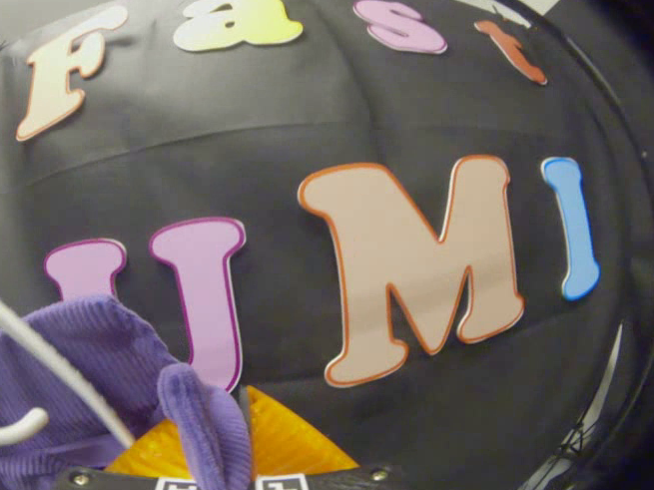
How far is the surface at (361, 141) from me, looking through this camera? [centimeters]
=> 41.8 cm
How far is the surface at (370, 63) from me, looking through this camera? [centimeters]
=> 47.4 cm
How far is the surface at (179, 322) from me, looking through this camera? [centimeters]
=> 33.3 cm
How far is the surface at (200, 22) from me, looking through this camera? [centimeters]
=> 44.2 cm
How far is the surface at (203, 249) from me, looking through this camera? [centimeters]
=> 34.9 cm
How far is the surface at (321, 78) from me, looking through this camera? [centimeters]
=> 44.0 cm
